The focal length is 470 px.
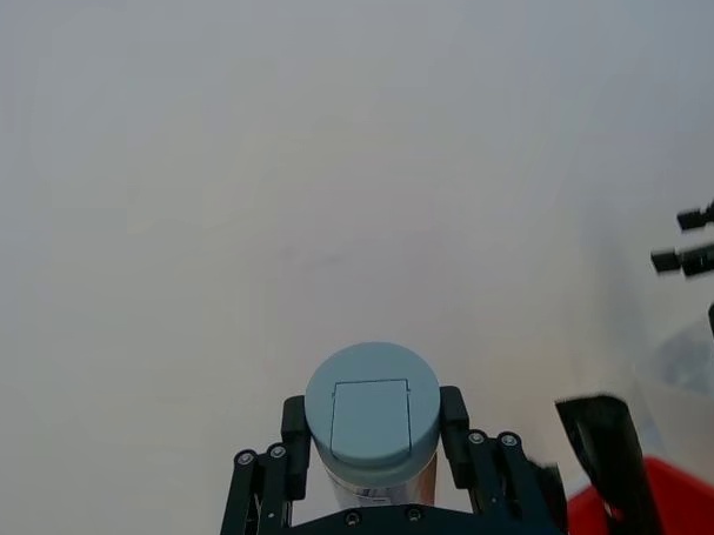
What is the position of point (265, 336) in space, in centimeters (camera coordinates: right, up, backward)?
(-8.5, -6.4, -42.9)

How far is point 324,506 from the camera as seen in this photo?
1.509 ft

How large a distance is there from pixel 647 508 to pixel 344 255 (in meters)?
0.341

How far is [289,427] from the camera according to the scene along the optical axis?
6.85 inches

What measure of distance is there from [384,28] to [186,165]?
0.750ft

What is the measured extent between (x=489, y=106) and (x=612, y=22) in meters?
0.192

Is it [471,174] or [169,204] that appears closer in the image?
[169,204]

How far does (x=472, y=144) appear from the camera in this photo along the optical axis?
479 millimetres

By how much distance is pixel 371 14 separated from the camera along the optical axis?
1.430ft

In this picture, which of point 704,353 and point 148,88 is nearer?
point 148,88

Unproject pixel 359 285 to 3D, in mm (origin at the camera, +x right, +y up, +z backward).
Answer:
(2, -17, -453)

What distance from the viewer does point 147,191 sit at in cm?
38.9

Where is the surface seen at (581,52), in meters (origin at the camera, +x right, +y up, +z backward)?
(0.252, 0.241, -0.511)

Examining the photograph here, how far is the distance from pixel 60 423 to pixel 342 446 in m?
0.327

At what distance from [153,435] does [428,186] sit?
1.133 feet

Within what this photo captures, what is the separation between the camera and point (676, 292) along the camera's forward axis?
0.584 m

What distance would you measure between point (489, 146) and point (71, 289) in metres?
0.416

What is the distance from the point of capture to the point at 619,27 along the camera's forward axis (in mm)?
523

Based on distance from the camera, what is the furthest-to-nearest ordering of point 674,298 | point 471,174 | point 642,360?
point 674,298
point 642,360
point 471,174

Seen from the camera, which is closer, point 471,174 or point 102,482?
point 102,482

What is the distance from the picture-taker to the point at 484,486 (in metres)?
0.153

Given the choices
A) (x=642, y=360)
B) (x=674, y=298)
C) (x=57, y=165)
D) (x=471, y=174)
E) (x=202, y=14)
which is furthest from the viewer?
(x=674, y=298)

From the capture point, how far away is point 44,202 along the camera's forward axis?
1.197 feet
